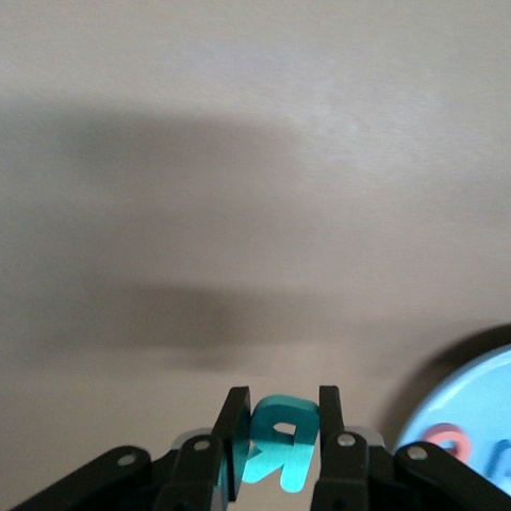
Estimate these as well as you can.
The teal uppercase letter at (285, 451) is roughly 2.3 cm across.
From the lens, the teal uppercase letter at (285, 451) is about 14.5 cm away.
